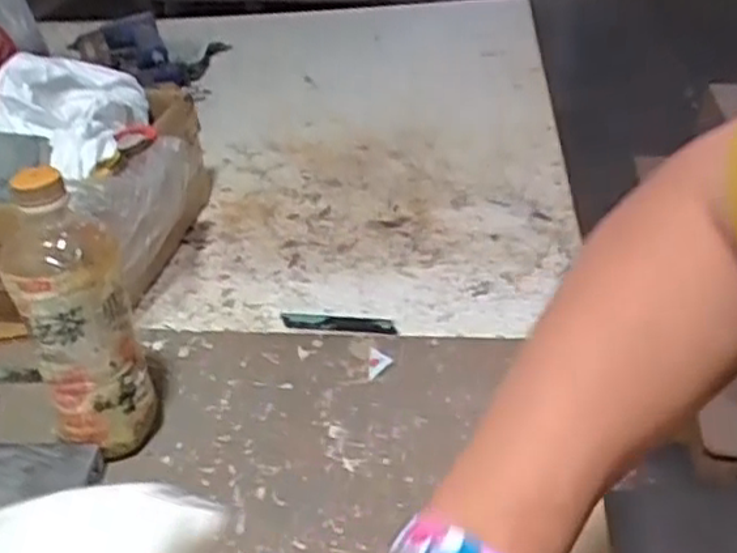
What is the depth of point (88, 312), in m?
0.507
